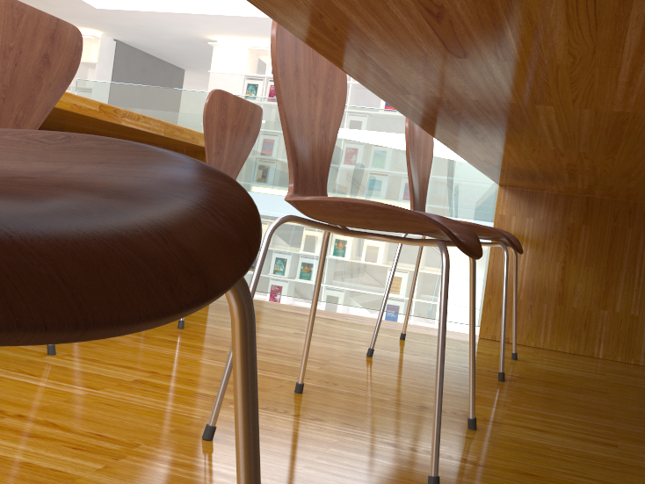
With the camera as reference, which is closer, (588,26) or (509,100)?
(588,26)

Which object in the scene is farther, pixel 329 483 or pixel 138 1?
pixel 138 1

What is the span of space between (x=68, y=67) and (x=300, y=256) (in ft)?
5.08

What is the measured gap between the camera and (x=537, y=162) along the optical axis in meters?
1.81

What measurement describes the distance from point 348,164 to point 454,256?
538 millimetres

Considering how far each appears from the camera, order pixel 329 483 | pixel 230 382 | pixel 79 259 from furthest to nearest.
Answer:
1. pixel 230 382
2. pixel 329 483
3. pixel 79 259

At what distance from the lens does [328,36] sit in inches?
31.4

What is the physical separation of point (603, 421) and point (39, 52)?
141 centimetres

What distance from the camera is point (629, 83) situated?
0.83m

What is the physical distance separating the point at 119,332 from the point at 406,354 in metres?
2.08

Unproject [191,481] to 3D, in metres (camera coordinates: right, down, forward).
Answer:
(-0.17, 0.32, 1.05)

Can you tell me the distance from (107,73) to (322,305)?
14.2 feet

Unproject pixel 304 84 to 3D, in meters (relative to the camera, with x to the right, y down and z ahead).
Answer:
(-0.03, -0.28, 1.39)

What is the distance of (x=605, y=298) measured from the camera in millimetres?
2684

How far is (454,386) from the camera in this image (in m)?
1.90

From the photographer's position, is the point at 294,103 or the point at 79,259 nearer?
the point at 79,259

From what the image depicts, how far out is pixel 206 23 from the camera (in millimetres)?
8783

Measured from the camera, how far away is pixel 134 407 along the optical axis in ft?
4.48

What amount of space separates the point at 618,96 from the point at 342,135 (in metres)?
2.13

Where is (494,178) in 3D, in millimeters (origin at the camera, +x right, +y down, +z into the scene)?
(554, -204, 2495)

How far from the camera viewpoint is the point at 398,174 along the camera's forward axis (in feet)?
9.67

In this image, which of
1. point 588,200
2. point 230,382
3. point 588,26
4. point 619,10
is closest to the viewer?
point 619,10

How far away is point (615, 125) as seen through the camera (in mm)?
1115
